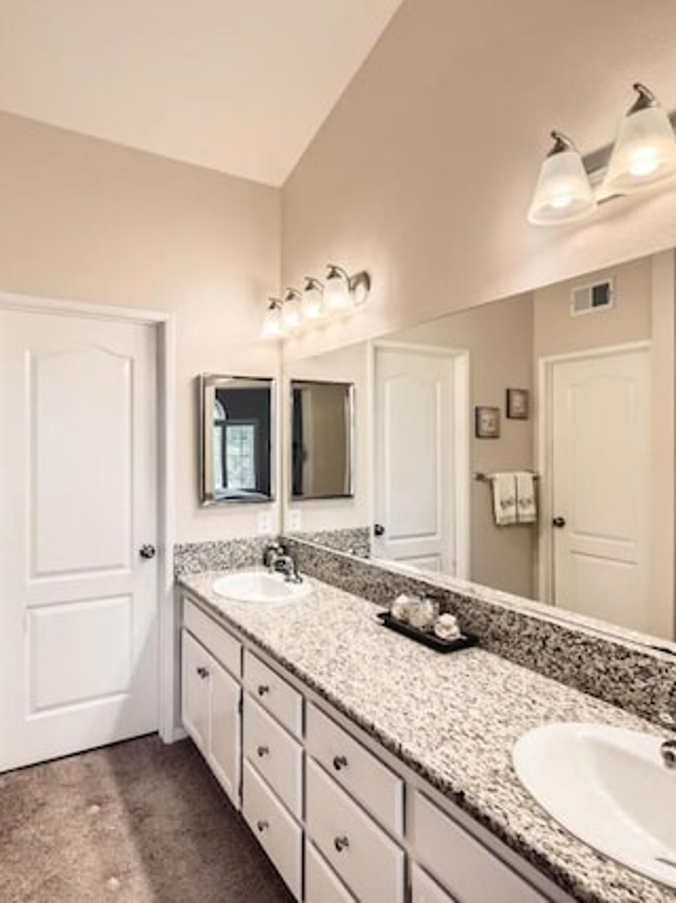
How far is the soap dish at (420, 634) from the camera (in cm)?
167.4
